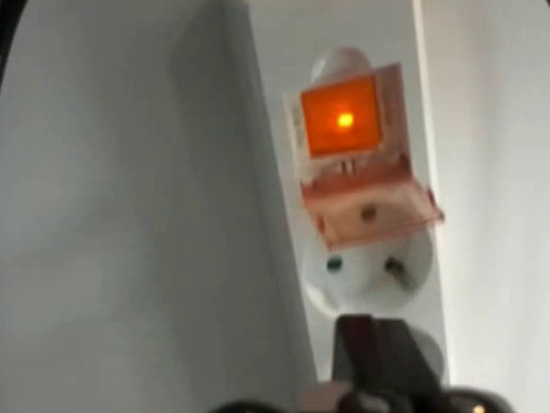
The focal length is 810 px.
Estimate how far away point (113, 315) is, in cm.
28.2
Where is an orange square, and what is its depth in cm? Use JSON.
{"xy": [340, 103], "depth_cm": 22.3}
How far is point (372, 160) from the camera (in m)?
0.23
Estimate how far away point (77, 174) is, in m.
0.26
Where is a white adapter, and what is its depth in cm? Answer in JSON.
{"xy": [326, 23], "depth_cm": 21.3}
